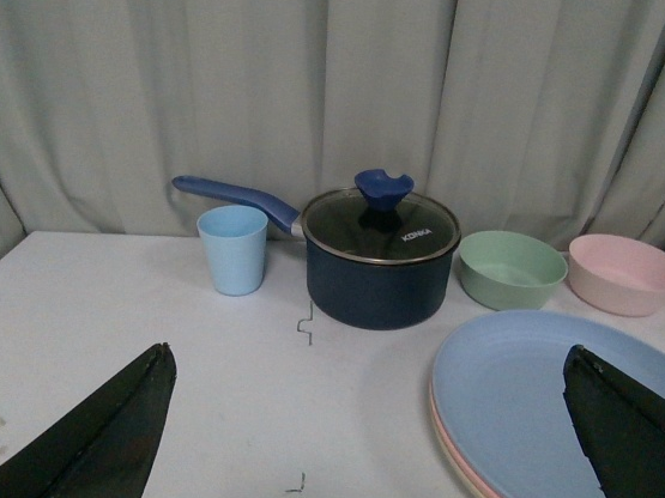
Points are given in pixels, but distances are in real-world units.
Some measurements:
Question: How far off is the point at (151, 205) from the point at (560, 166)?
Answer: approx. 51.2 cm

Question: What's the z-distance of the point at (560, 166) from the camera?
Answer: approx. 58.3 cm

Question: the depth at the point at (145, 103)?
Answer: approx. 52.2 cm

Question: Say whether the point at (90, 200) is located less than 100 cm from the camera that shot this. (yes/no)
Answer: yes

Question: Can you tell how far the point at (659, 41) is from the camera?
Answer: approx. 50.3 cm

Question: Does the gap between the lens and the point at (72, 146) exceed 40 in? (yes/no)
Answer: no

